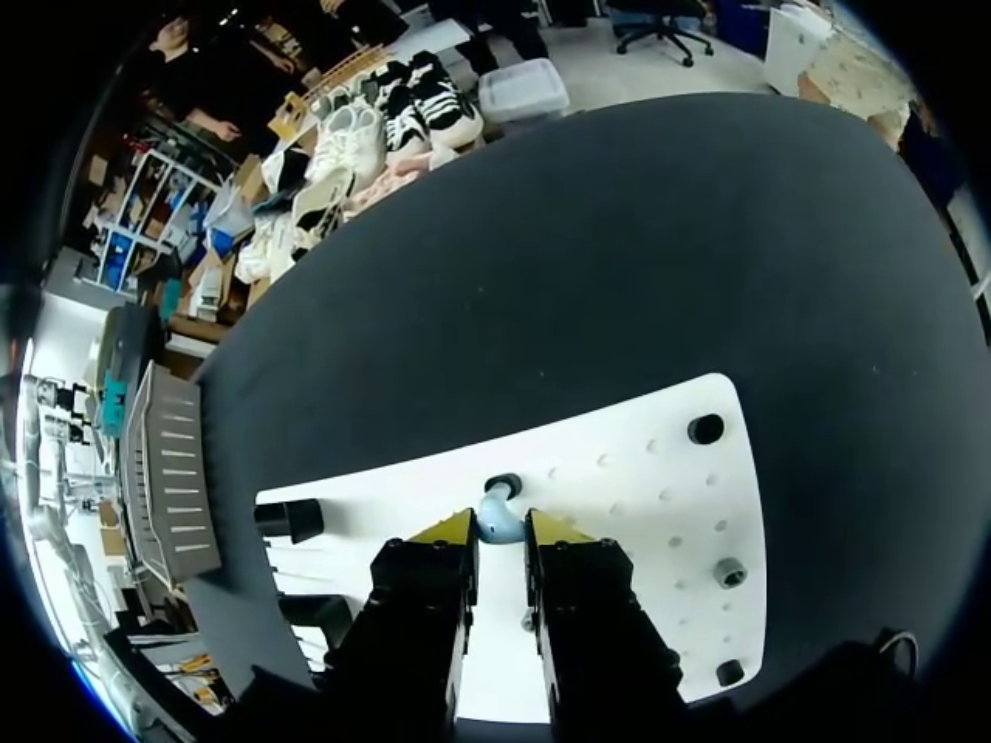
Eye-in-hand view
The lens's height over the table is 5.3 in.
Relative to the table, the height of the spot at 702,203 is 0.0 in.
